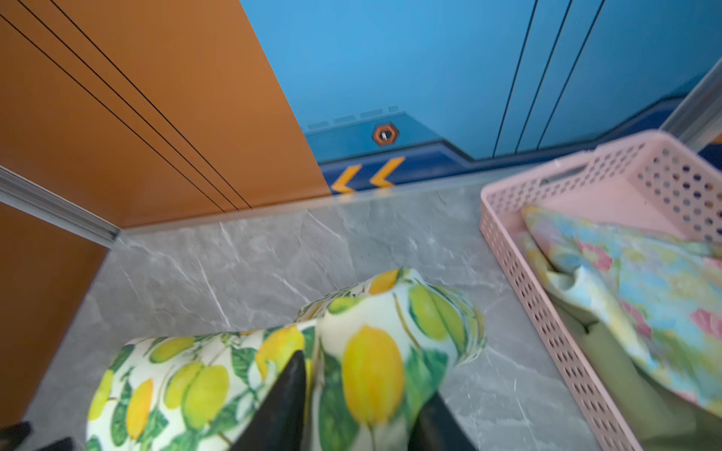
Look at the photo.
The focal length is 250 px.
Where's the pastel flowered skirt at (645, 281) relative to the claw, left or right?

Right.

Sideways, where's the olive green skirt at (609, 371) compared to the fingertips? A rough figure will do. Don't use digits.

Two hundred thirty-three millimetres right.

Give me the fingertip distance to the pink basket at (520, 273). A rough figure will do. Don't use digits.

Three hundred nineteen millimetres.

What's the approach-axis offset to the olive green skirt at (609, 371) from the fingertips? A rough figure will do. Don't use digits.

Eighty-eight millimetres.

